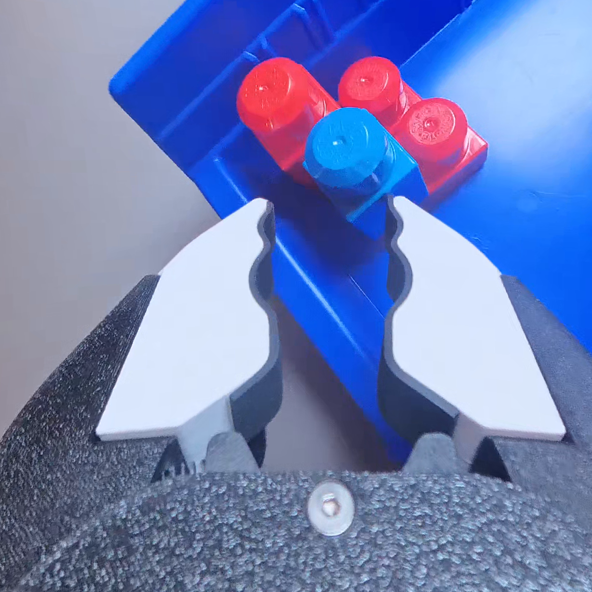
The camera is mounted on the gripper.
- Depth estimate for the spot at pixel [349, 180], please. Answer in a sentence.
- The range from the camera to the spot at pixel [349, 180] is 12 cm.
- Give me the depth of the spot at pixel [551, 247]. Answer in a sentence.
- From the lens, the spot at pixel [551, 247] is about 17 cm away.
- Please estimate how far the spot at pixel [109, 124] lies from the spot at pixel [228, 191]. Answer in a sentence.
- Between the spot at pixel [109, 124] and the spot at pixel [228, 191], the distance is 13 cm.
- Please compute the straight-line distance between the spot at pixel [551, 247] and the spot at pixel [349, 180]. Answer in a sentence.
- The segment joining the spot at pixel [551, 247] and the spot at pixel [349, 180] has a length of 11 cm.
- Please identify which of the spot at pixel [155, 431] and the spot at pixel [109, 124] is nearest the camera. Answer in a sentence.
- Looking at the spot at pixel [155, 431] and the spot at pixel [109, 124], the camera sits closer to the spot at pixel [155, 431].
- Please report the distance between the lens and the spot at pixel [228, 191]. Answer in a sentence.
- Along the camera's viewing axis, the spot at pixel [228, 191] is 16 cm out.
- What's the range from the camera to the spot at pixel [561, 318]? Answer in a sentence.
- The distance from the camera to the spot at pixel [561, 318] comes out to 17 cm.
